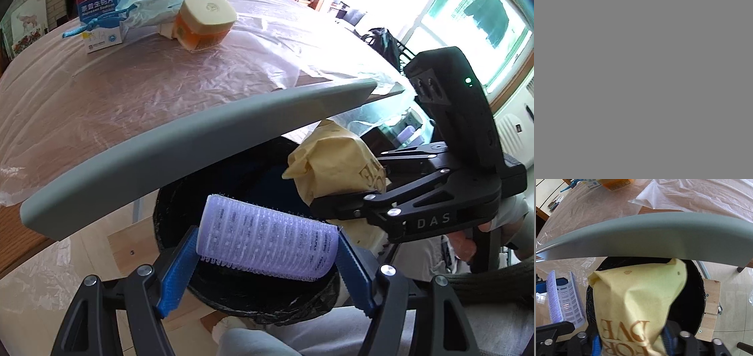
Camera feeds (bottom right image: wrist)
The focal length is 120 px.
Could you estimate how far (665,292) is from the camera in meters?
0.085

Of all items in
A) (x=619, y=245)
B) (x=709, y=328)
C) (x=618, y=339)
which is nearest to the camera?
(x=618, y=339)

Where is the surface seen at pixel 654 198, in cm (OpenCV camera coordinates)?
(1.2, -7.4, 10.9)

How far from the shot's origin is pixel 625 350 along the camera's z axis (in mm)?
69

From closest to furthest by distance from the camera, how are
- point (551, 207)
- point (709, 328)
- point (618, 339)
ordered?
point (618, 339)
point (709, 328)
point (551, 207)

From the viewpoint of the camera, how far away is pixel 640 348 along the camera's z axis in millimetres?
67

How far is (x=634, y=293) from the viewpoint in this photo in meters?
0.074

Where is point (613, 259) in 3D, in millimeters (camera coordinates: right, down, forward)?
(-68, -19, 251)

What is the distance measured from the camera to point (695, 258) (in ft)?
0.291

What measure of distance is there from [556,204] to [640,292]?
2.009 m

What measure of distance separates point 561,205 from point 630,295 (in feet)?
1.382

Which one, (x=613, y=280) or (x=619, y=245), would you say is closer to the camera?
(x=613, y=280)

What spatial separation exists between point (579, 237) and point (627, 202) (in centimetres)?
7.0

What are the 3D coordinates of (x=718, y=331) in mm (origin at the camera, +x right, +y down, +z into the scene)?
(568, 441, 644)

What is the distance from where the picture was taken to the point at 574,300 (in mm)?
130

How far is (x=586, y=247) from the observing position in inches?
4.25

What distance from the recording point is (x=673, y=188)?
0.365 ft

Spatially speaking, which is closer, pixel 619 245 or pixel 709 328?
pixel 619 245

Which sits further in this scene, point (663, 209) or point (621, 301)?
point (663, 209)

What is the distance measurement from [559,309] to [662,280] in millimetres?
114

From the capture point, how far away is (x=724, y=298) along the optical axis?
2.393 feet
